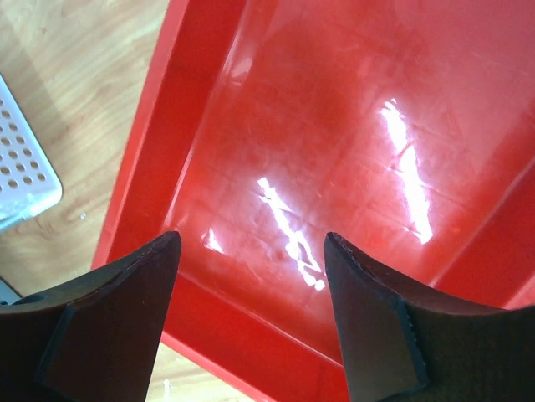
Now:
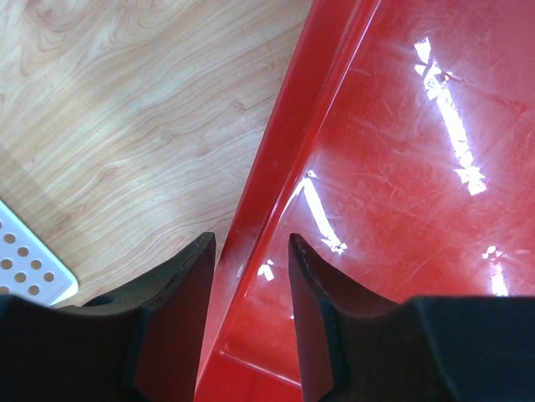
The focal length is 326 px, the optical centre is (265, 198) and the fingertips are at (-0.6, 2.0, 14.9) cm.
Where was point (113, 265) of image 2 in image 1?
[93, 173]
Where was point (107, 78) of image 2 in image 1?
[115, 17]
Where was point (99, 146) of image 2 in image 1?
[102, 68]
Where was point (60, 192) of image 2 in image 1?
[67, 105]
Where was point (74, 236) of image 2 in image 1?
[68, 146]
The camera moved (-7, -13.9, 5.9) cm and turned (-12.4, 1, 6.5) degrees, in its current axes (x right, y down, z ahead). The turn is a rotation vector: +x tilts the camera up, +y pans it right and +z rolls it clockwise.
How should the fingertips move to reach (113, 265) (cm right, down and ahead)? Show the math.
Same point in image 1: (93, 173)
Lens distortion: small
Corrected for the turn = (93, 173) rotated by (12.4, -1, -6.5) degrees = (74, 121)
Disparity in y = 121 - 265 = -144 px
Pixels from centre = 121 - 198 = -77 px
Depth = (focal length × move down - pixels from centre × move ahead) / disparity = (326 × (-13.9) - (-77) × 5.9) / (-144) = (-4531.4 - (-454.3)) / (-144) = -4077.1 / (-144) = 28.3 cm
Right of the camera = (x - centre x) × depth / focal length = (113 - 265) × 28.3 / 326 = -13.2 cm
Down from the camera = (y - centre y) × depth / focal length = (265 - 198) × 28.3 / 326 = 5.8 cm
Offset = (right, down, depth) - fingertips = (-13.2, 5.8, 28.3) - (-0.6, 2.0, 14.9) = (-12.6, 3.8, 13.4) cm
Between the fingers? no
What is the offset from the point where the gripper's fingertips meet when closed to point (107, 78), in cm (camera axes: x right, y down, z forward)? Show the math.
Same point in image 1: (115, 17)
Lens distortion: small
Corrected for the turn = (115, 17) rotated by (12.4, -1, -6.5) degrees = (56, -69)
Disparity in y = -69 - 78 = -147 px
Pixels from centre = -69 - 198 = -267 px
Depth = (focal length × move down - pixels from centre × move ahead) / disparity = (326 × (-13.9) - (-267) × 5.9) / (-147) = (-4531.4 - (-1575.3)) / (-147) = -2956.1 / (-147) = 20.1 cm
Right of the camera = (x - centre x) × depth / focal length = (107 - 265) × 20.1 / 326 = -9.7 cm
Down from the camera = (y - centre y) × depth / focal length = (78 - 198) × 20.1 / 326 = -7.4 cm
Offset = (right, down, depth) - fingertips = (-9.7, -7.4, 20.1) - (-0.6, 2.0, 14.9) = (-9.1, -9.4, 5.2) cm
Between the fingers? no
